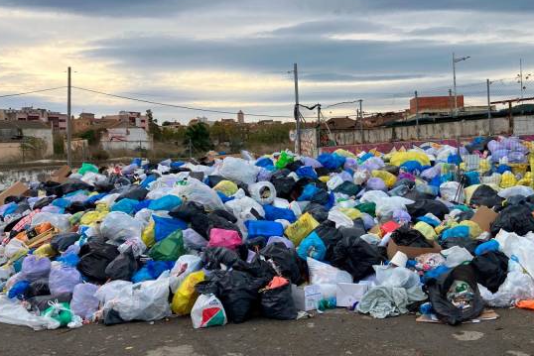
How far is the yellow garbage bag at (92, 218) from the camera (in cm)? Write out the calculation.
Opposite edges: (79, 221), (108, 212)
Actual size ≈ 40.6 cm
Size in the image = √((108 - 79)² + (221 - 212)²) = 30 px
Focal length ≈ 590 px
Depth = focal length × actual size / size in the image = 590 × 40.6 / 30 = 798.5 cm
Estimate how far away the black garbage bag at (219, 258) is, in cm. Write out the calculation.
Opposite edges: (202, 258), (240, 258)
Actual size ≈ 37.7 cm
Size in the image = 240 - 202 = 38 px
Depth = focal length × actual size / size in the image = 590 × 37.7 / 38 = 585.3 cm
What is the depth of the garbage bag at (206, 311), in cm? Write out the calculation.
Opposite edges: (190, 313), (226, 313)
Actual size ≈ 31.0 cm
Size in the image = 226 - 190 = 36 px
Depth = focal length × actual size / size in the image = 590 × 31.0 / 36 = 508.1 cm
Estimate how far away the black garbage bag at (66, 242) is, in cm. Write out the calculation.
Opposite edges: (52, 249), (75, 232)
Actual size ≈ 33.7 cm
Size in the image = √((75 - 52)² + (249 - 232)²) = 29 px
Depth = focal length × actual size / size in the image = 590 × 33.7 / 29 = 685.6 cm
